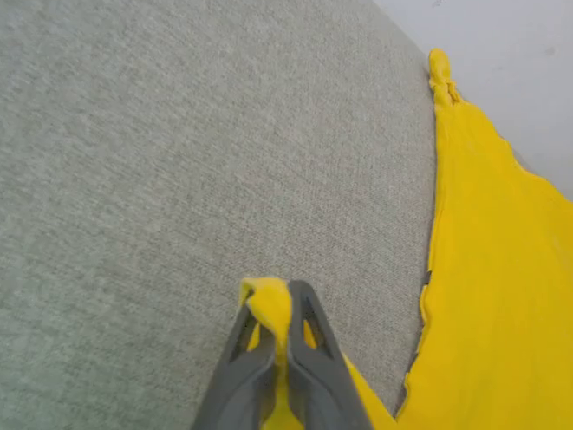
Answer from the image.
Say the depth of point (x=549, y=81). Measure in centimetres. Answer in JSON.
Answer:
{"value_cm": 48.0}
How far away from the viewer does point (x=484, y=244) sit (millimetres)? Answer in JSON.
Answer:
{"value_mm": 227}
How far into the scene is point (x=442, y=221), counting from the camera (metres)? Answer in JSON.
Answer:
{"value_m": 0.212}
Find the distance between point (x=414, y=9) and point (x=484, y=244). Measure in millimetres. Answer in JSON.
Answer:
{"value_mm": 322}
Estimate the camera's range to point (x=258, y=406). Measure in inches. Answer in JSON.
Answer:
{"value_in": 2.8}
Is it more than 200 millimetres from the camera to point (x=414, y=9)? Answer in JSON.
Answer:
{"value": true}
